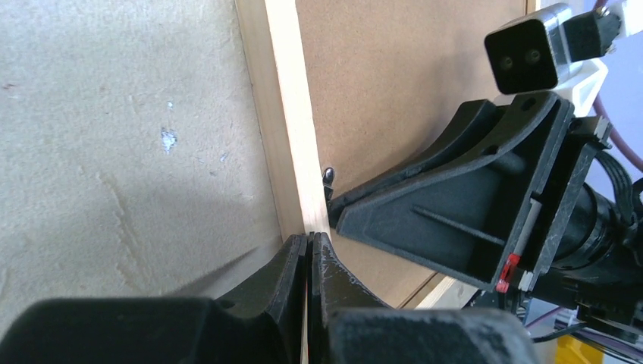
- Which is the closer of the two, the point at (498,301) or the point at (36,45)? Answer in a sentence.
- The point at (36,45) is nearer the lens.
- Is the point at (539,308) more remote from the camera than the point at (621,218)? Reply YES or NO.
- YES.
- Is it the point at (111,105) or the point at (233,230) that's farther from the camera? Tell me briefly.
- The point at (233,230), I'd say.
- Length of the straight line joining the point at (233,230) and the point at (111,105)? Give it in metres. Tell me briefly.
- Roughly 0.066 m in a straight line.
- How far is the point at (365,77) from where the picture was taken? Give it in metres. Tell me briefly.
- Close to 0.184 m.
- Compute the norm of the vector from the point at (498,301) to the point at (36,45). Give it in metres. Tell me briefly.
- Just about 0.481 m.
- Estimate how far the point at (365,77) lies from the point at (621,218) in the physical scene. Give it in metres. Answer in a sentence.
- It's about 0.169 m.
